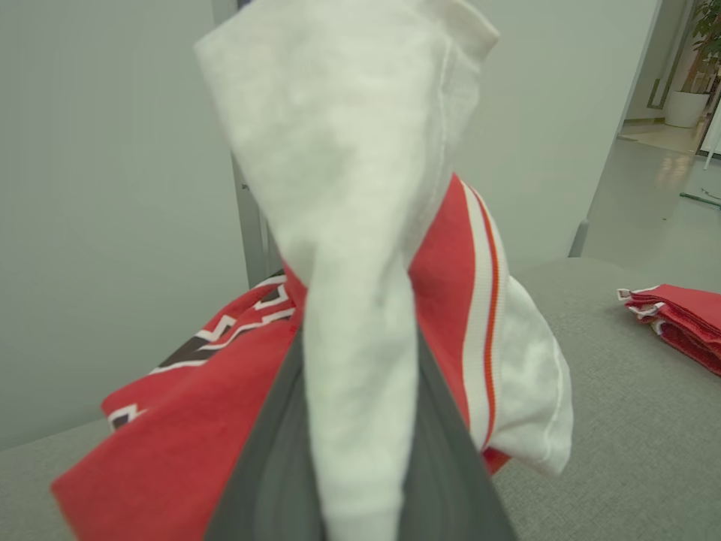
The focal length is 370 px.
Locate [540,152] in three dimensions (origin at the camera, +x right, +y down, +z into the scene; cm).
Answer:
(42.0, -27.7, 85.7)

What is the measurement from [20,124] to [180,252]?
0.24 meters

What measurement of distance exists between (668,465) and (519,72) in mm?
688

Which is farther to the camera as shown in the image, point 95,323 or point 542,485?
point 95,323

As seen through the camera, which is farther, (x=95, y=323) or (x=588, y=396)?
(x=95, y=323)

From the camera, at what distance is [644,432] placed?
0.33 meters

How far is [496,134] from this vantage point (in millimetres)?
760

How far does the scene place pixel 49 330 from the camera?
0.51 m

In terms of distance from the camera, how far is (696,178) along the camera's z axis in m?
2.64

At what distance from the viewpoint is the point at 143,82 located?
0.43 m

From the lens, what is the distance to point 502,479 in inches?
11.13

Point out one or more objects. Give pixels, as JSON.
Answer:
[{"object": "white cloth", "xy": [355, 188]}]

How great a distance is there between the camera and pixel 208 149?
0.51m

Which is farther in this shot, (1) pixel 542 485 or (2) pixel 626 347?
(2) pixel 626 347

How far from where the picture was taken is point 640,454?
310 millimetres

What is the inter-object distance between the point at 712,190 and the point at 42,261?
3.47m

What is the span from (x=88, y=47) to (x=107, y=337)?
405 mm

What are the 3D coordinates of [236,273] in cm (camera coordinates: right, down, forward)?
(-20.9, 0.4, 61.6)
